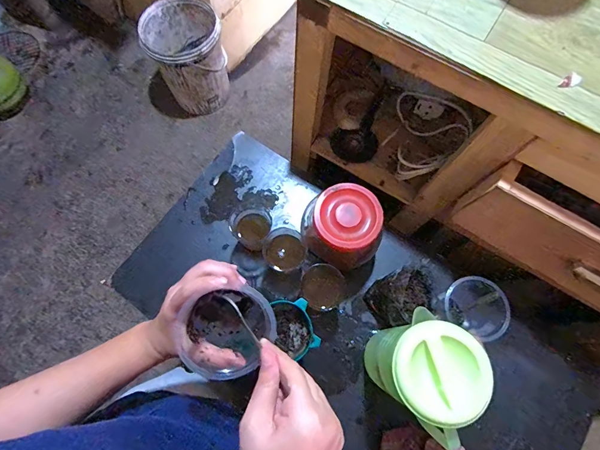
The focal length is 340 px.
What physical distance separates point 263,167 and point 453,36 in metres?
0.392

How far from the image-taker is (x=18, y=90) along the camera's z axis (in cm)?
151.4

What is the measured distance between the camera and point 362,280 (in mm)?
608

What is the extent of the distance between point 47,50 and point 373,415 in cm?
216.6

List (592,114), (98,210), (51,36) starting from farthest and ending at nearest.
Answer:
(51,36) → (98,210) → (592,114)

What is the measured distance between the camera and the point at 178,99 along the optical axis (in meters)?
1.508

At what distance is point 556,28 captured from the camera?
1.343 ft

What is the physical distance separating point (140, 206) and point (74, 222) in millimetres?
288

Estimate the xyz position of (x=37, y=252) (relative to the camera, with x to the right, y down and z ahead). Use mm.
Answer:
(-1131, 120, 1394)

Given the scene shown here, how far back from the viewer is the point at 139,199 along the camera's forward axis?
150.7 cm

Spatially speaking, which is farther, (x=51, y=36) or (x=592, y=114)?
(x=51, y=36)

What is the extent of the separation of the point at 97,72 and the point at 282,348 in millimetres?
1878

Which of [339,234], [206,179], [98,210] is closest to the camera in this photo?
[339,234]

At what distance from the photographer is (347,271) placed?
2.011ft

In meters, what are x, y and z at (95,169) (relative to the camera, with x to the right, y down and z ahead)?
(-0.959, -0.258, 1.532)

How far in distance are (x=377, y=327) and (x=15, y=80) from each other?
75.55 inches

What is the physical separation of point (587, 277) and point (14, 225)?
198.8cm

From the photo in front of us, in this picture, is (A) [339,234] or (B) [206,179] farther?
(B) [206,179]

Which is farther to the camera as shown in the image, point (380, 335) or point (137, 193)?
point (137, 193)

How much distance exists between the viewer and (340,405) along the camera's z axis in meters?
0.563

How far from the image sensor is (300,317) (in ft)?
1.661

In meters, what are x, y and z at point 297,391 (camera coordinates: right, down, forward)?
(-0.003, 0.122, 0.245)

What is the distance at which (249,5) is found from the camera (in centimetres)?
150.3
